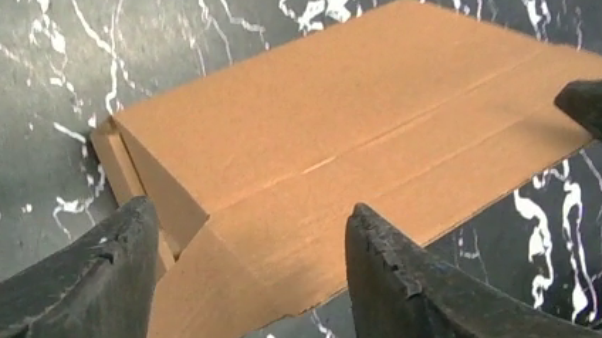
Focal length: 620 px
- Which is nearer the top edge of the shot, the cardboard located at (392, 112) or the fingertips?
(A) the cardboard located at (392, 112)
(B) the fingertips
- A
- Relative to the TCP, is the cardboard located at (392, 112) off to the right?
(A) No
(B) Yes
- B
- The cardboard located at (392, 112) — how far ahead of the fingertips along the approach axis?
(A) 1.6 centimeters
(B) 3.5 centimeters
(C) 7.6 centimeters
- C
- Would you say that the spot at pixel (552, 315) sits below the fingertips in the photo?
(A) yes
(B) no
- A
